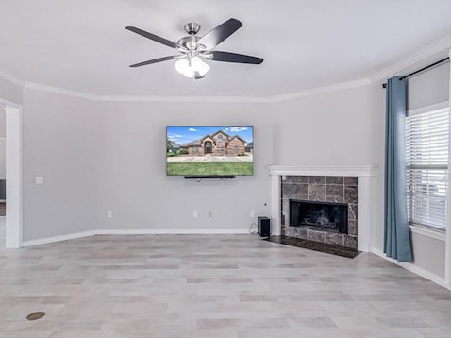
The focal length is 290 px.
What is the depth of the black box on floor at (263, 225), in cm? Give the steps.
Edge pixels: (263, 216), (263, 237)
Physical size: about 39.9 cm
Size in the image = 237 - 216 = 21 px
Depth = focal length * physical size / size in the image = 290 * 39.9 / 21 = 551.0 cm
